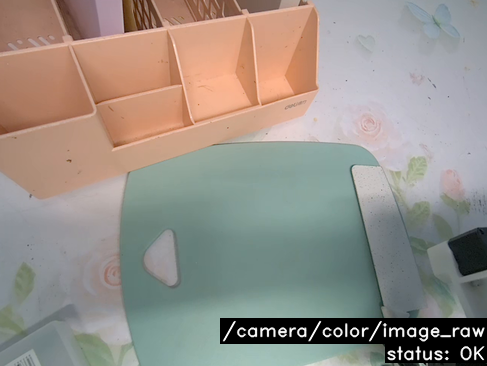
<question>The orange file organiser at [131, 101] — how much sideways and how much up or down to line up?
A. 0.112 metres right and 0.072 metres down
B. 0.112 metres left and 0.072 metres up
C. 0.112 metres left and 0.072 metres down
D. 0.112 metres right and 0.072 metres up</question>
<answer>B. 0.112 metres left and 0.072 metres up</answer>
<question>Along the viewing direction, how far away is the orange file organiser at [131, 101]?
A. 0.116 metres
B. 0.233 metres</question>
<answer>B. 0.233 metres</answer>
